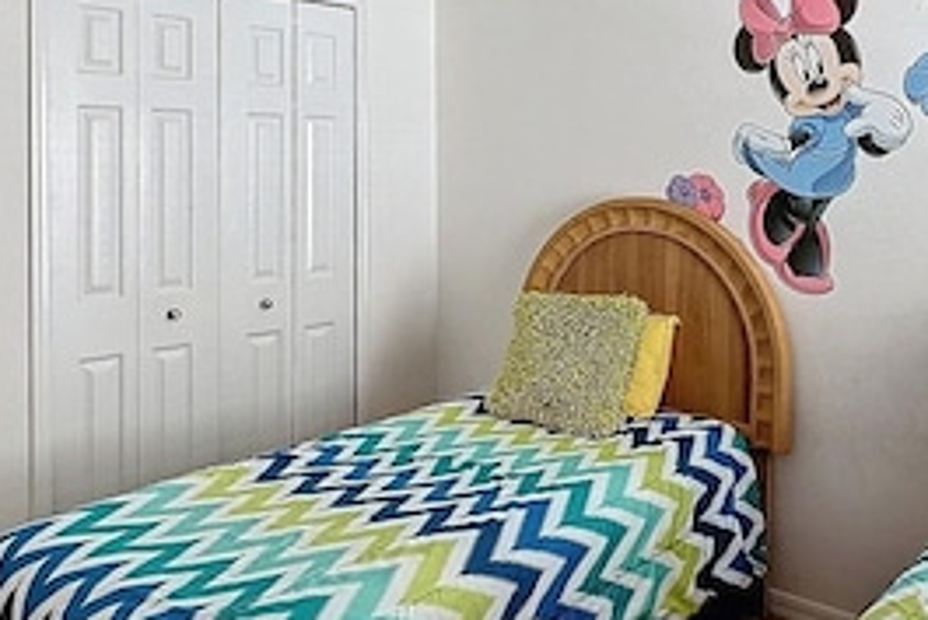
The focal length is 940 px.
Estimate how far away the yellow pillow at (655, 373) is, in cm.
292.6
